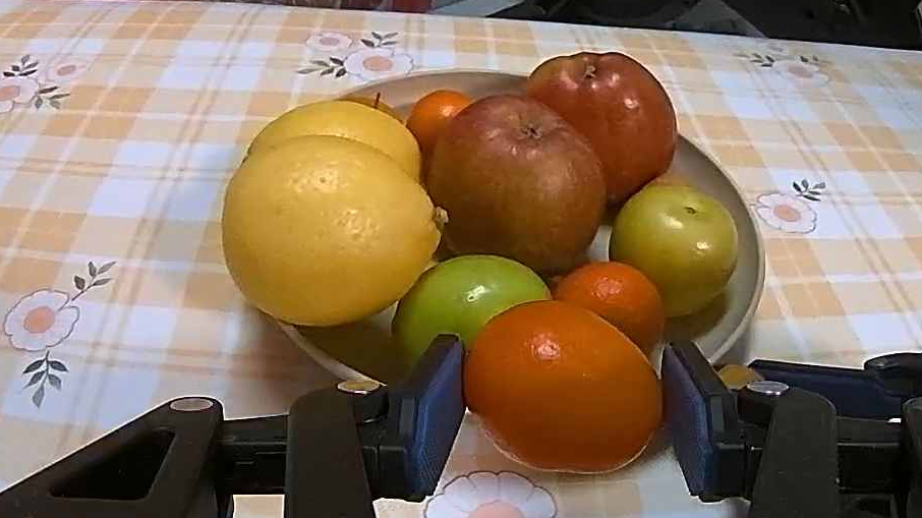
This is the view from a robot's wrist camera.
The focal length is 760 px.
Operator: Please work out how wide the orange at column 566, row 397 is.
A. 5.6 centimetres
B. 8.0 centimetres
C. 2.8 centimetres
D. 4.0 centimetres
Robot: D
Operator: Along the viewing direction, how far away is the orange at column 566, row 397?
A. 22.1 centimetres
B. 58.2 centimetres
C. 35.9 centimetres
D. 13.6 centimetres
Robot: D
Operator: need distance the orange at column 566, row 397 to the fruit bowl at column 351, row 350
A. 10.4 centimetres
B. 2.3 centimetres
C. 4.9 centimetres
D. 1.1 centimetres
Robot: A
